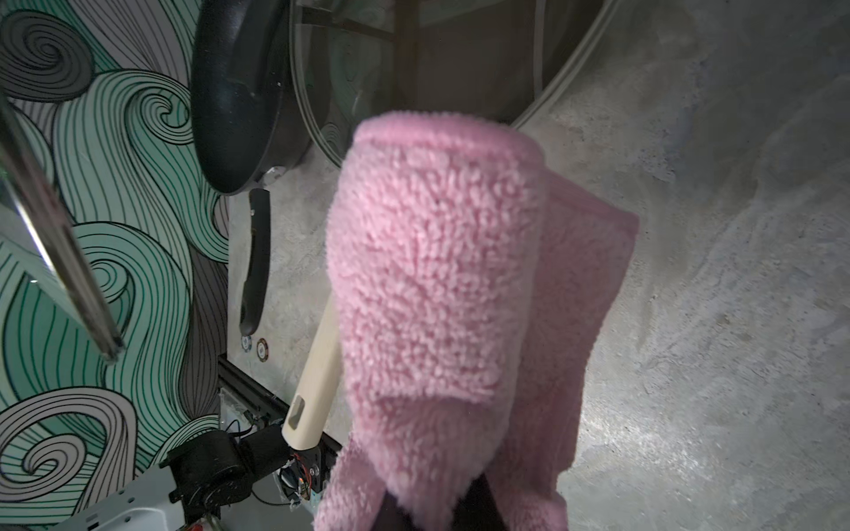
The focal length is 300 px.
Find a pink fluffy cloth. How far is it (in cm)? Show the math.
Location: (479, 255)
Endpoints: (470, 482), (486, 122)
Span in pixels = √((486 − 470)² + (482 − 122)²) = 360 px
Real span ≈ 6.8 cm
Distance from the camera = focal length × real span ÷ span in pixels = 300 × 6.8 ÷ 360 = 5.7 cm
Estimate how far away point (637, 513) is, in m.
0.220
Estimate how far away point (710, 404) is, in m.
0.196
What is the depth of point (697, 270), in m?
0.198
